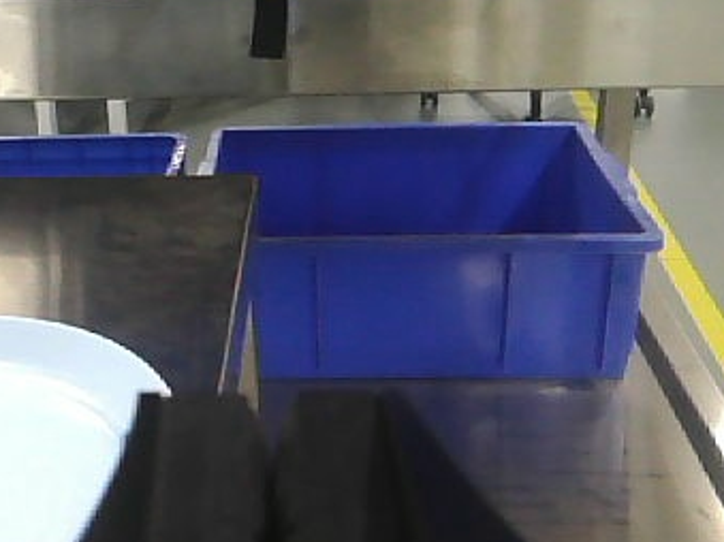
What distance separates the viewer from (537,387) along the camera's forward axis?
118.5 cm

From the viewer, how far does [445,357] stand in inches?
46.64

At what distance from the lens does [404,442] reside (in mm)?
108

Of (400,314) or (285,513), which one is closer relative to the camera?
(285,513)

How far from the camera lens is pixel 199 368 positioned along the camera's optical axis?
40.8cm

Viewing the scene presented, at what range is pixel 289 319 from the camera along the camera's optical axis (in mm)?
1162

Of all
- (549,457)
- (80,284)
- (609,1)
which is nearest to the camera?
(80,284)

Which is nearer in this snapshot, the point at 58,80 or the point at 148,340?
the point at 148,340

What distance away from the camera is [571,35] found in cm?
55.6

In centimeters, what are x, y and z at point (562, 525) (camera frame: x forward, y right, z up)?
(98.0, 17.3, -22.1)

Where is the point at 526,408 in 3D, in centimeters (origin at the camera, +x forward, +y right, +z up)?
(114.7, 16.9, -14.1)

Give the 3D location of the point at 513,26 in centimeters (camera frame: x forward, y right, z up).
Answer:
(55.5, 7.9, 12.7)

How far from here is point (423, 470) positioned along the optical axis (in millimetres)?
103

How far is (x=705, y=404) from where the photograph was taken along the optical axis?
110.3 cm

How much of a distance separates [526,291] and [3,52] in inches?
27.64

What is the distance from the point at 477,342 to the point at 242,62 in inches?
26.24

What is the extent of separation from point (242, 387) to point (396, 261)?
0.701 meters

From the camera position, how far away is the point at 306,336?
117.2cm

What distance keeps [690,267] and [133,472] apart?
7.264ft

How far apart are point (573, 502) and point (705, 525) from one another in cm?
10.9

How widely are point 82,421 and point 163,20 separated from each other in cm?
25.8

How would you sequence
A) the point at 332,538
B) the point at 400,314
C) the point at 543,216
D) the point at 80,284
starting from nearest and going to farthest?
the point at 332,538 → the point at 80,284 → the point at 400,314 → the point at 543,216

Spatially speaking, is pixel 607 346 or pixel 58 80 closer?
pixel 58 80
